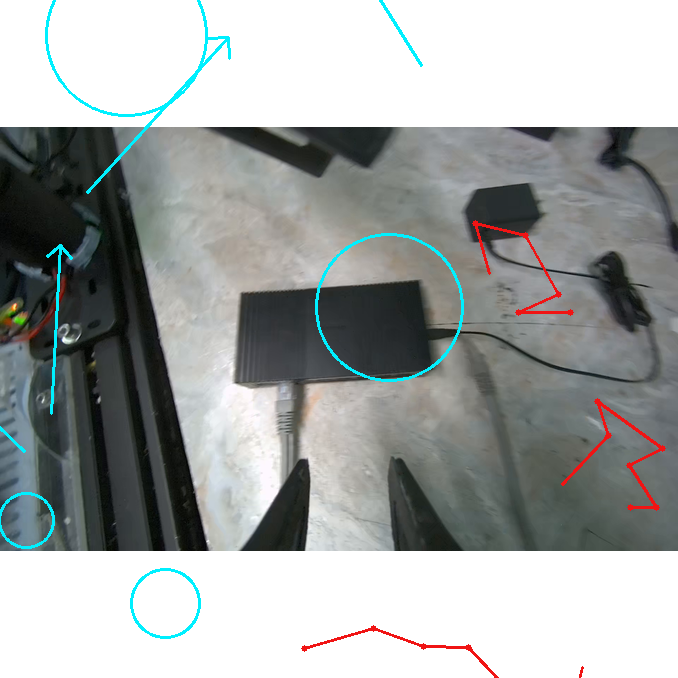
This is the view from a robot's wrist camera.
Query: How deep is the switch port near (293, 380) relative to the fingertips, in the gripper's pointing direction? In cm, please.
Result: About 7.9 centimetres along the axis.
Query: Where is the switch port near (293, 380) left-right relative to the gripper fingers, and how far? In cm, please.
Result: My estimate is 3.8 centimetres left.
